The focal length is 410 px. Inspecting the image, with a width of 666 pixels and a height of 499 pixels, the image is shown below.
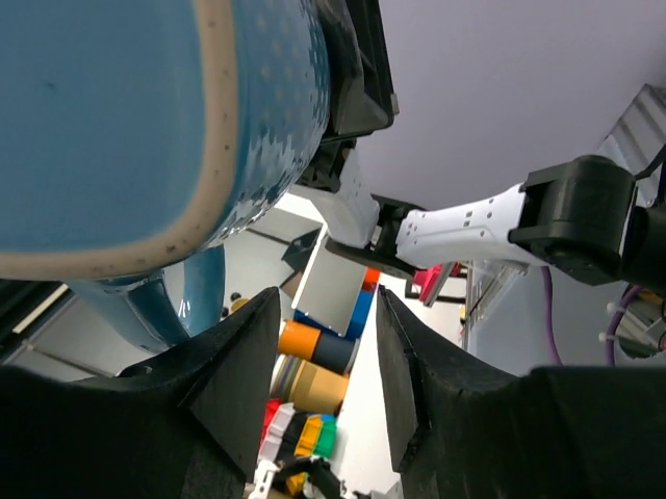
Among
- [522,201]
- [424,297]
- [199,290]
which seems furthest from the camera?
[424,297]

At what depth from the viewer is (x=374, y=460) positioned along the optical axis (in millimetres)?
2041

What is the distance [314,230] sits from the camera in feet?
10.74

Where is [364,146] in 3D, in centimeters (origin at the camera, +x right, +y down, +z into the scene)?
(3.9, -16.8, 67.9)

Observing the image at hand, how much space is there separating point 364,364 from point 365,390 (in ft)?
0.56

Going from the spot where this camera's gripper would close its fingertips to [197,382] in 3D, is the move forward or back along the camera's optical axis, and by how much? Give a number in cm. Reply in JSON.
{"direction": "back", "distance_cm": 7.9}

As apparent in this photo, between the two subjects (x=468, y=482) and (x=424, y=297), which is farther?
(x=424, y=297)

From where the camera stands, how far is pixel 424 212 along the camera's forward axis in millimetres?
492

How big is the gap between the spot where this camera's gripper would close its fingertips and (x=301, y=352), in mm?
2521

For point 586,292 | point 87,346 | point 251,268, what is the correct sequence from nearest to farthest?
point 586,292 < point 87,346 < point 251,268

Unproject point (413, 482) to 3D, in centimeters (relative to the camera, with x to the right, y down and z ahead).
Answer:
(1.4, 4.5, 7.8)

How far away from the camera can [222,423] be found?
0.08 meters

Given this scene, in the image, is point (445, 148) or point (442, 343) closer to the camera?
point (442, 343)

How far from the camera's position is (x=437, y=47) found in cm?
54.8

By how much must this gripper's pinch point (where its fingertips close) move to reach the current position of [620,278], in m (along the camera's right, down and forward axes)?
(0.225, 0.006, 0.169)

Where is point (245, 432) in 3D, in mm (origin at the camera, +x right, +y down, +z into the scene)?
(-23, 45, 99)

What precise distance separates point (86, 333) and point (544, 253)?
2898 millimetres

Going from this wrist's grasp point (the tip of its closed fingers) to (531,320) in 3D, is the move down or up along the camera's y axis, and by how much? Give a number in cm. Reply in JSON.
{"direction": "down", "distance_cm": 9.3}

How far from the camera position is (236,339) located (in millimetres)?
96

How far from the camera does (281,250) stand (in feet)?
10.83

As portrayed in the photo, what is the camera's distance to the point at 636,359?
368 mm

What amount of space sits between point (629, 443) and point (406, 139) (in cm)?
65.1

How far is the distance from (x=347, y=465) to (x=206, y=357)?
220.7 centimetres

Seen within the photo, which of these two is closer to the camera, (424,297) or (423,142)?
(423,142)

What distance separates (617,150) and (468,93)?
20.6 cm

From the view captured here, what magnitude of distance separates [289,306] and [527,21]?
2576 mm

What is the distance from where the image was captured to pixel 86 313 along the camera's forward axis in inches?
104.04
